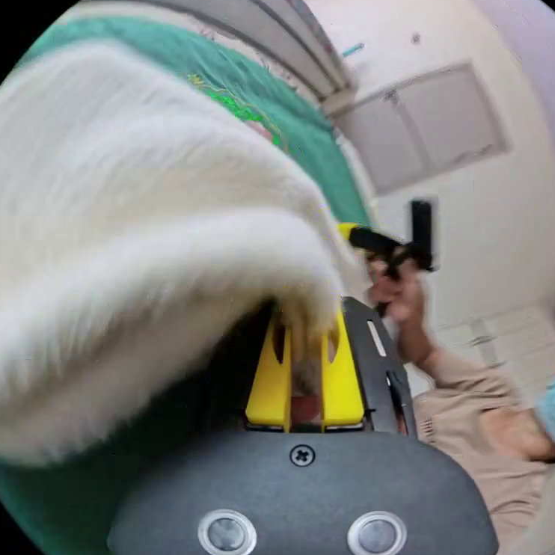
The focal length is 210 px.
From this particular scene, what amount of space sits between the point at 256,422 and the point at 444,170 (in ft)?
9.026

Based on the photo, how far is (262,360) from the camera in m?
0.079

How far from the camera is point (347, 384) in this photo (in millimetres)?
67

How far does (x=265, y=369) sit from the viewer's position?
0.075 metres

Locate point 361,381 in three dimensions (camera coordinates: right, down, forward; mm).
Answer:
(30, 38, 67)

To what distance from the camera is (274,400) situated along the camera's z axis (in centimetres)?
6.4

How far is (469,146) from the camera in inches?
54.91

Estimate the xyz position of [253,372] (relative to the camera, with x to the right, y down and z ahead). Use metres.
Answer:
(-0.010, 0.036, 0.074)

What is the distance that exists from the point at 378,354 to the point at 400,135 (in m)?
2.680

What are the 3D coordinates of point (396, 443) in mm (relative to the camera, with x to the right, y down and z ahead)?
(31, 45, 39)

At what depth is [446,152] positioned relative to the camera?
5.189 ft

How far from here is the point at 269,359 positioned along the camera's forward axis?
79 millimetres

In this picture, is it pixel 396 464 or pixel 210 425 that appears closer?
pixel 396 464

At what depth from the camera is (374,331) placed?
8.7cm

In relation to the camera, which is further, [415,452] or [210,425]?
[210,425]

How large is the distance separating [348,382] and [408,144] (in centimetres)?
268.7

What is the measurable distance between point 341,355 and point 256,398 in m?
0.037

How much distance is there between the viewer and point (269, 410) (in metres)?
0.062

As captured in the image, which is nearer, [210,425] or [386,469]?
[386,469]

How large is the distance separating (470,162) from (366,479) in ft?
9.308

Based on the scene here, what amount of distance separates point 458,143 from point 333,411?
2.802 metres
